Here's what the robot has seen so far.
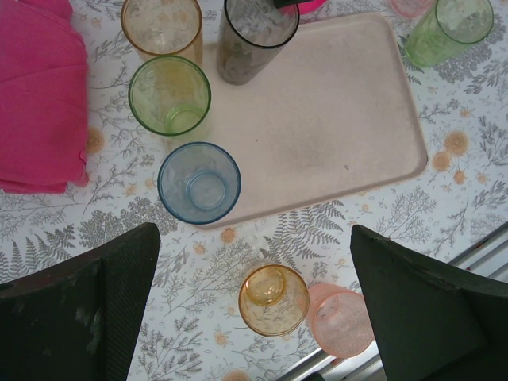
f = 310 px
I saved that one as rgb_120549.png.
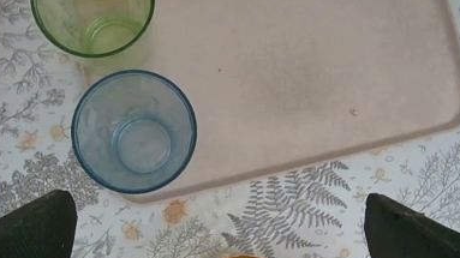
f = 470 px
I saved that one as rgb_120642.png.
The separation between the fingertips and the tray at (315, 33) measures 14.6 inches.
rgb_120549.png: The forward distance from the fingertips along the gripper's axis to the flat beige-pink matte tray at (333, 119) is 12.2 inches.
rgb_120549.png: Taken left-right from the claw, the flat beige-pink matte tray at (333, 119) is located 4.8 inches to the right.
